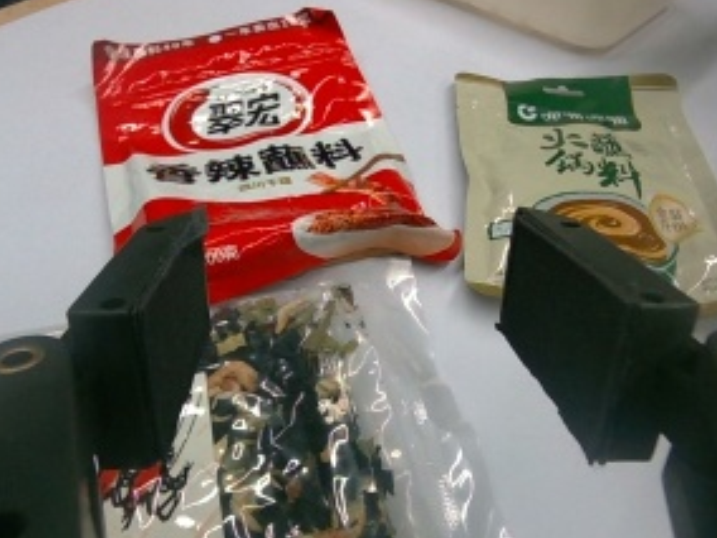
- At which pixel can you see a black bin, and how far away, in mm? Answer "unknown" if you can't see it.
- unknown
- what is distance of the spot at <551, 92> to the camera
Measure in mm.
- Close to 335 millimetres.
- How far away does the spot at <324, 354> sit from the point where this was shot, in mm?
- Depth: 197 millimetres.
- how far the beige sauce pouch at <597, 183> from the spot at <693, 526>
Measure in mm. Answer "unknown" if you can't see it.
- Estimated: 228 millimetres.
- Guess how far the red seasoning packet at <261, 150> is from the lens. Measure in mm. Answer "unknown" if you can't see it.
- Its depth is about 288 millimetres.
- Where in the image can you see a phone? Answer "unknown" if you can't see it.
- unknown
